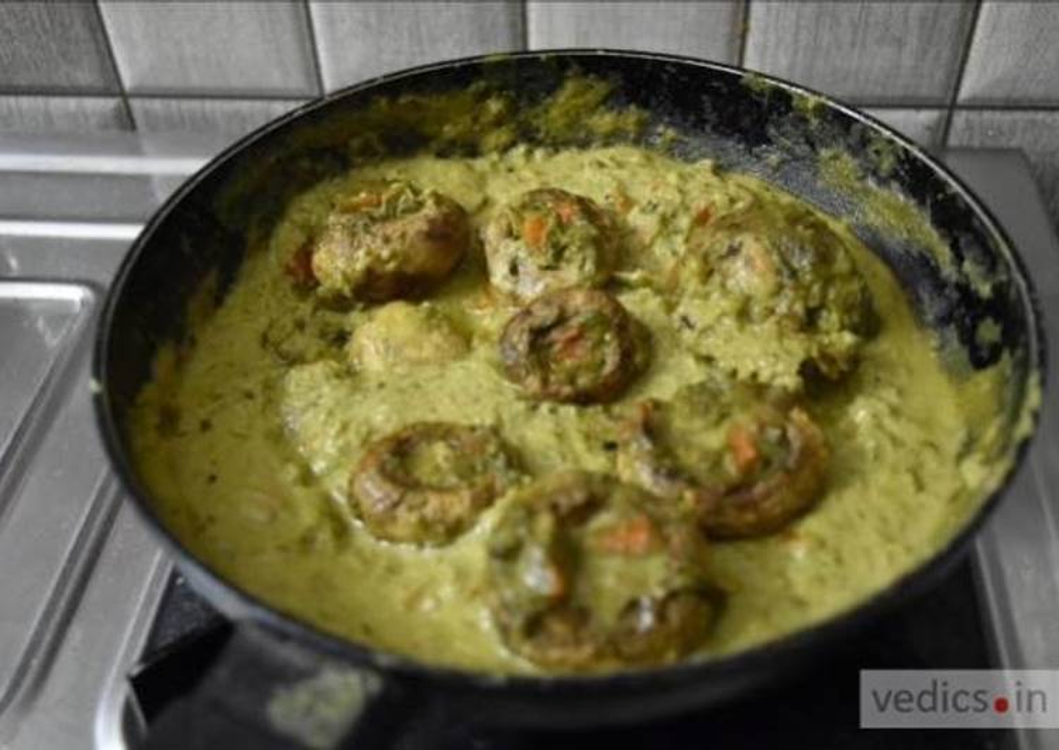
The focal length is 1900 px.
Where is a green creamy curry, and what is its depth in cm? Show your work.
Pixel: (547, 378)
Opposite edges: (138, 406), (984, 420)
Span in pixels = sqrt((984 - 138)**2 + (420 - 406)**2) = 846 px
Real span ~ 23.0 cm
Depth = focal length * real span / span in pixels = 1900 * 23.0 / 846 = 51.7 cm
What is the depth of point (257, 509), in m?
0.501
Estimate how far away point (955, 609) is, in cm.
50.6
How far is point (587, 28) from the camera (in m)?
0.631
